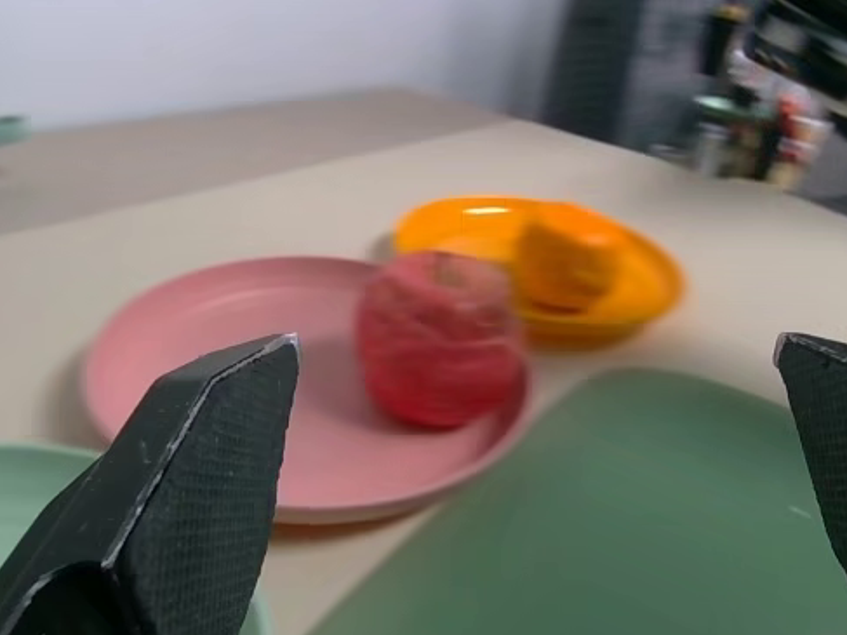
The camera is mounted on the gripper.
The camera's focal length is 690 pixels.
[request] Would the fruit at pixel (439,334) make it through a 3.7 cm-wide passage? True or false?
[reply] false
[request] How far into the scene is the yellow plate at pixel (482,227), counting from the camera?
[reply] around 51.5 cm
